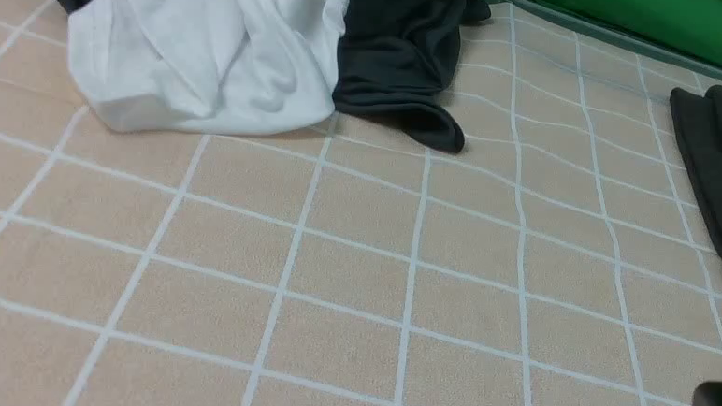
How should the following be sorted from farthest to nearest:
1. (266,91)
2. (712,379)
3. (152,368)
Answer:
(266,91)
(712,379)
(152,368)

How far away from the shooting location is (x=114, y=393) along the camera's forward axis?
0.256 meters

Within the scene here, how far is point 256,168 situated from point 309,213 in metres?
0.032

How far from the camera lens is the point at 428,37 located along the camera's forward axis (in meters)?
0.479

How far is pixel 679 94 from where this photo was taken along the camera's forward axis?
0.555 meters

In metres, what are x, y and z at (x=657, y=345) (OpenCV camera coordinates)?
(0.124, 0.060, 0.342)

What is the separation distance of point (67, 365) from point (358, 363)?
9.1cm

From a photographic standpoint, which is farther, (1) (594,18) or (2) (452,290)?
(1) (594,18)

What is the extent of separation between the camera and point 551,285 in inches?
13.99

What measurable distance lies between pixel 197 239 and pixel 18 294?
0.213ft

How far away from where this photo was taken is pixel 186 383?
26.6 cm

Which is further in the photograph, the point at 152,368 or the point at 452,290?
the point at 452,290

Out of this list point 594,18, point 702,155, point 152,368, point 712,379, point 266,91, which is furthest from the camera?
point 594,18

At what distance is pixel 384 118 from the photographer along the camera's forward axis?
425mm

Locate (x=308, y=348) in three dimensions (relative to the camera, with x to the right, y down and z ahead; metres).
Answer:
(-0.018, 0.050, 0.291)

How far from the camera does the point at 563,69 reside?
0.538 metres

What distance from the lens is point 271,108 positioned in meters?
0.391

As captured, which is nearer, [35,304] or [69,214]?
[35,304]

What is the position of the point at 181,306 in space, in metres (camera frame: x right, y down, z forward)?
(-0.060, 0.035, 0.291)

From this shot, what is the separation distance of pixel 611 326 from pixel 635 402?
40 millimetres

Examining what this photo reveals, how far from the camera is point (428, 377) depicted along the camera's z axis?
29.4 cm

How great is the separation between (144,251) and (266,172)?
7.3 centimetres

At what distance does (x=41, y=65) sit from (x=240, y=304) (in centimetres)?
15.6
